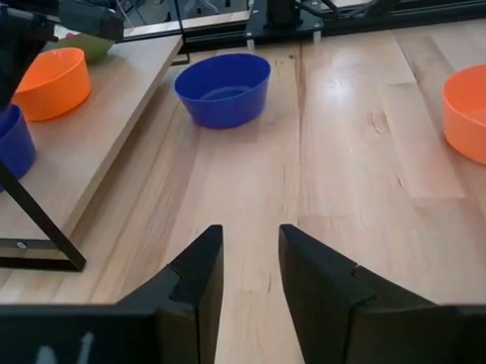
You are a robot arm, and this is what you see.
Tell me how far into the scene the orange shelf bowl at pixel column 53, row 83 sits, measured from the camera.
36.7 centimetres
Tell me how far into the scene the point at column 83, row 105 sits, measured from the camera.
40.3 centimetres
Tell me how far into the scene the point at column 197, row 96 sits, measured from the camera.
44.6 centimetres
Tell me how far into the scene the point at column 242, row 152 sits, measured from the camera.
36.2 centimetres
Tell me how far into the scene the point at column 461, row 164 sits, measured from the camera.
30.6 centimetres
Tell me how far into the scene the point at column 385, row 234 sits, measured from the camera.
26.4 centimetres
